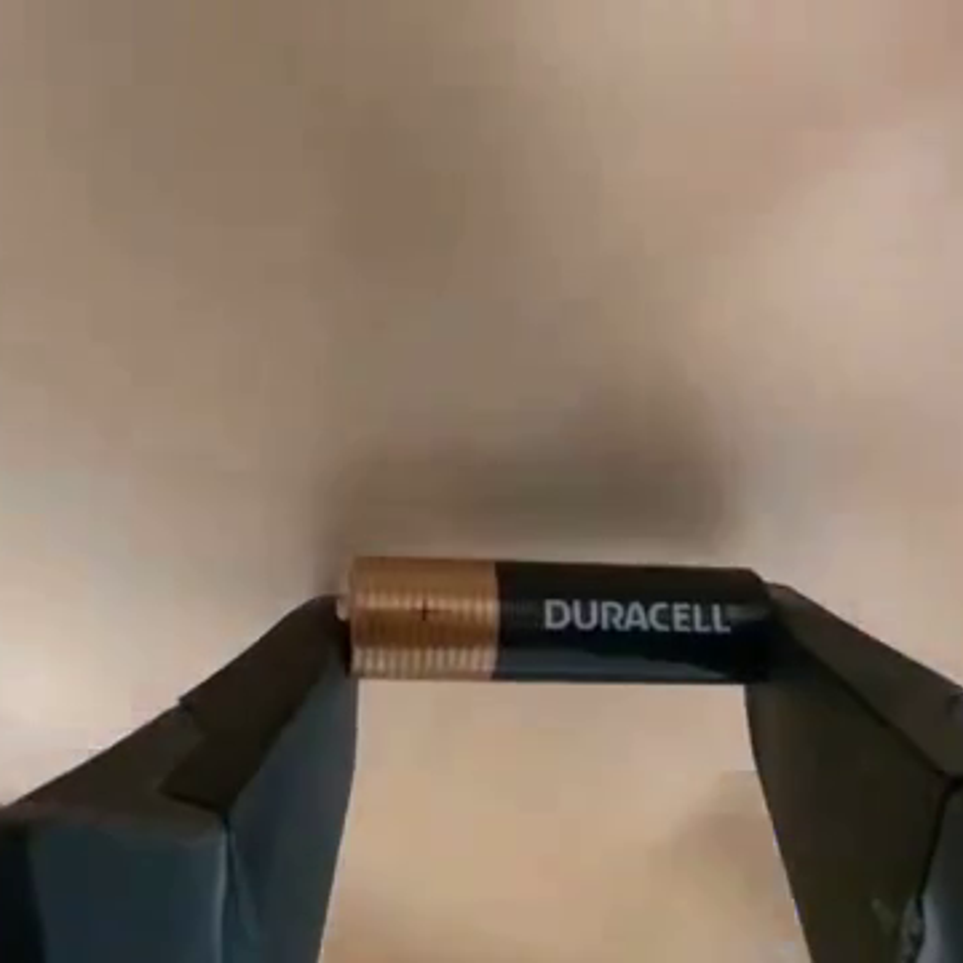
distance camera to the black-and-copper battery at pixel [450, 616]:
8.9 cm
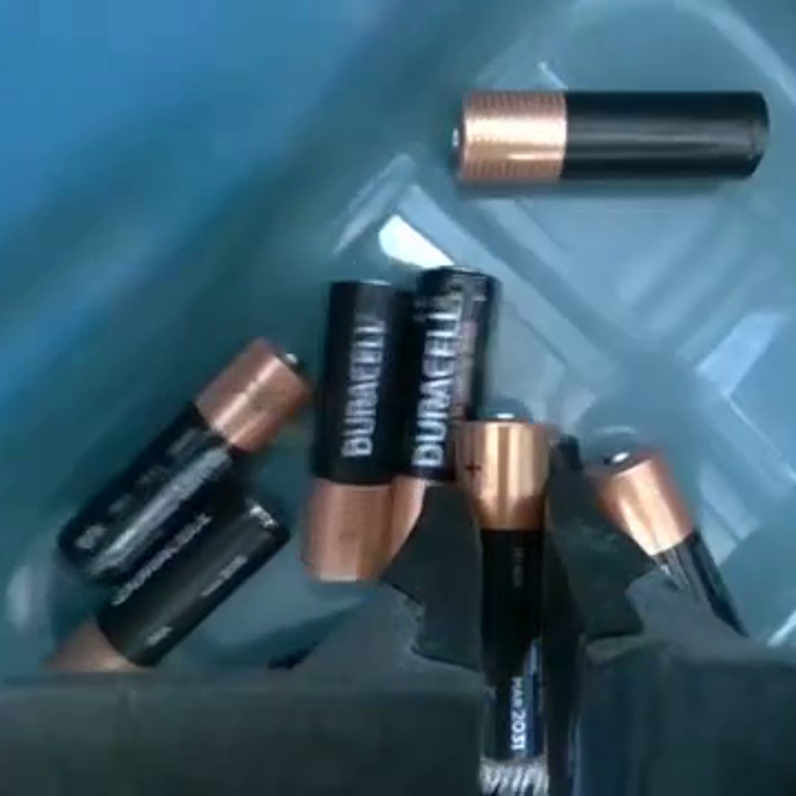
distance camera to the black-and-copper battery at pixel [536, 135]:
11.3 cm
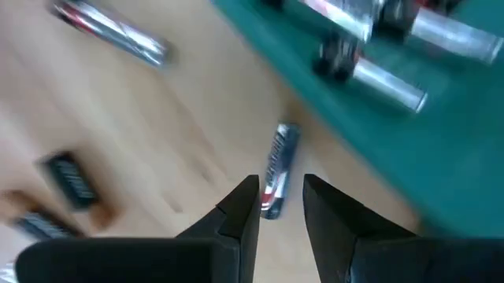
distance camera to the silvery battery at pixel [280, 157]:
12.9 cm
